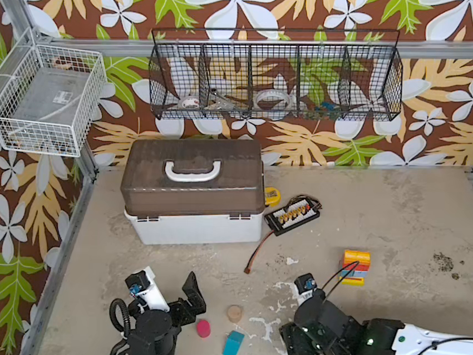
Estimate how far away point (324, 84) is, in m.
1.010
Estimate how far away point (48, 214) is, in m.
1.043
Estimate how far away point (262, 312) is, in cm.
93.9
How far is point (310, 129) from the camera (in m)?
1.163
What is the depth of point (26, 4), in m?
0.882
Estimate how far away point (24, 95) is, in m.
0.874
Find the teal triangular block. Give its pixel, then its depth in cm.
(231, 343), 88.6 cm
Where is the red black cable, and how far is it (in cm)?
(249, 269), 101.2 cm
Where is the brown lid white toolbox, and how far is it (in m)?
(197, 191), 0.891 m
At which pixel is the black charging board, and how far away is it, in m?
(301, 209), 1.110 m
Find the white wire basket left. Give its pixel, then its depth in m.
(44, 100), 0.869 m
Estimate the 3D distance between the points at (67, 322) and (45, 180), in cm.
36.6
